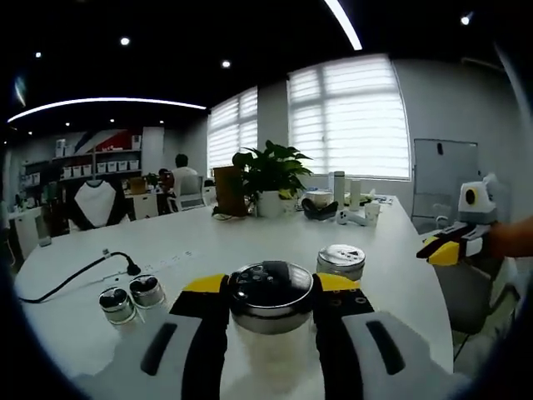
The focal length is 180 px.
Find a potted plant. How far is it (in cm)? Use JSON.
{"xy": [271, 171], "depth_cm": 79.0}
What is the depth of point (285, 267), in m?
0.120
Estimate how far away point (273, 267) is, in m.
0.121
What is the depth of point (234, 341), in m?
0.166
